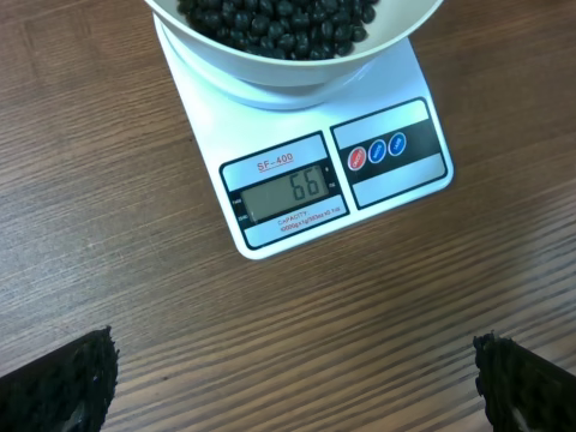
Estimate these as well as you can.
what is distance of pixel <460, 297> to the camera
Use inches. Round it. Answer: 10
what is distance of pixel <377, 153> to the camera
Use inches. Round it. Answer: 10
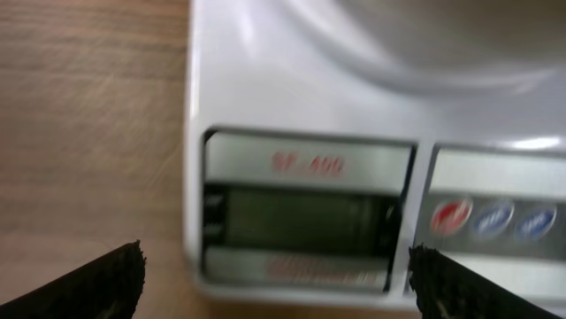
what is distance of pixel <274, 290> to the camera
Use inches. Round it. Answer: 4
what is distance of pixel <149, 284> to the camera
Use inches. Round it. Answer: 5
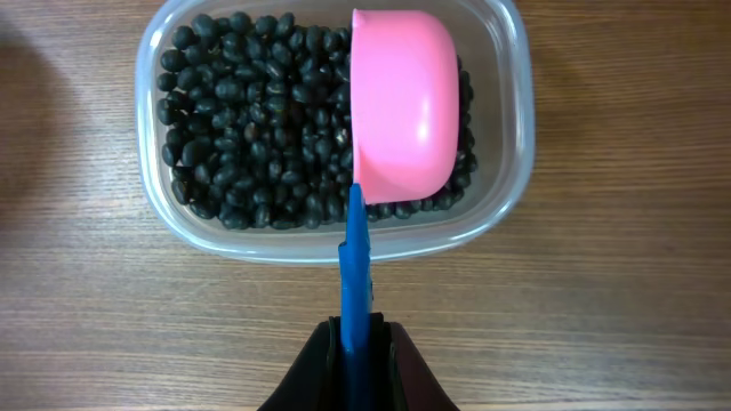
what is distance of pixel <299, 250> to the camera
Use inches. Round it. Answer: 6
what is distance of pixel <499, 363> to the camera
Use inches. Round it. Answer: 9
